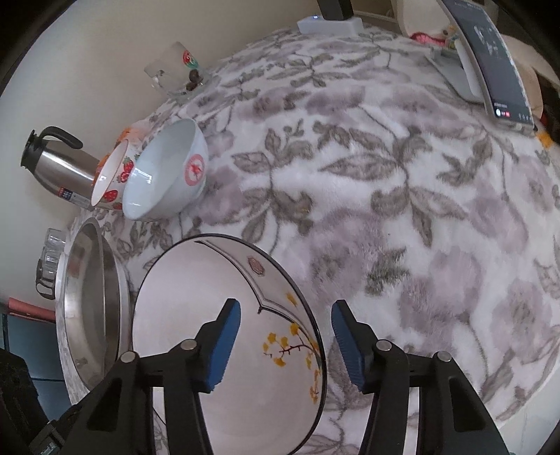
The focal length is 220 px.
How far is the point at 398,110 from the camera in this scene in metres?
0.144

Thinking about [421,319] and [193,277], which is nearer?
[421,319]

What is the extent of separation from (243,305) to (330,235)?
7.8 centimetres

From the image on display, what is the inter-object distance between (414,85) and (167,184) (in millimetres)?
287

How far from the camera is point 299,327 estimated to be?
120mm

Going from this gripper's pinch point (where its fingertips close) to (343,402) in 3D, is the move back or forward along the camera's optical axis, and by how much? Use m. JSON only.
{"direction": "back", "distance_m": 0.021}

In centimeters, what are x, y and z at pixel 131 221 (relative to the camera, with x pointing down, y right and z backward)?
(-3.6, -21.7, -24.9)

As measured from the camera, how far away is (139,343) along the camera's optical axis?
15.6 centimetres

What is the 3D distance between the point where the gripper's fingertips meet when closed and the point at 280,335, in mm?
21

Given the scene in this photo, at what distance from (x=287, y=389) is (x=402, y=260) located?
10.9cm

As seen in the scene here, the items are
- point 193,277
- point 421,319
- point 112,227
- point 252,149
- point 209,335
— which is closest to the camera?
point 209,335

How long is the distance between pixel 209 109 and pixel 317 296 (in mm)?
286

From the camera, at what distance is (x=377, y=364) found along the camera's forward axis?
0.062 m

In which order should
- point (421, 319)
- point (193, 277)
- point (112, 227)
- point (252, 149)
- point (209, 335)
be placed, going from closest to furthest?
point (209, 335) → point (421, 319) → point (193, 277) → point (252, 149) → point (112, 227)

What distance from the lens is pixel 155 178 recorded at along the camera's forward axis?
0.207 m

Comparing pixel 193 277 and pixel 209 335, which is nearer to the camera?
pixel 209 335

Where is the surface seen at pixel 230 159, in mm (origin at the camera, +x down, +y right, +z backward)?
(-86, -53, -197)

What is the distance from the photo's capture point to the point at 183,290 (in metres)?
0.165

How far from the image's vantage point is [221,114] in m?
0.232

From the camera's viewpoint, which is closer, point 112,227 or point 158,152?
point 158,152

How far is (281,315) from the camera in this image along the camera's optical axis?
13.1 centimetres

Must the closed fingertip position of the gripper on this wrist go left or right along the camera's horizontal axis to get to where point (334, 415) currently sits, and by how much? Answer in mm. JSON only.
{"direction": "right", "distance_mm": 32}

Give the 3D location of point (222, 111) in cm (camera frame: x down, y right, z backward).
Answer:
(-17.8, -8.2, -23.4)

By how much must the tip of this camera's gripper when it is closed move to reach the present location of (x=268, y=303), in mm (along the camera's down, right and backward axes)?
(1, -11, -9)

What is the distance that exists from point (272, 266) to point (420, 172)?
0.405 ft

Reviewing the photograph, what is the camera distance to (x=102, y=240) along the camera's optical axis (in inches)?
6.58

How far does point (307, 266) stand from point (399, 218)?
70 millimetres
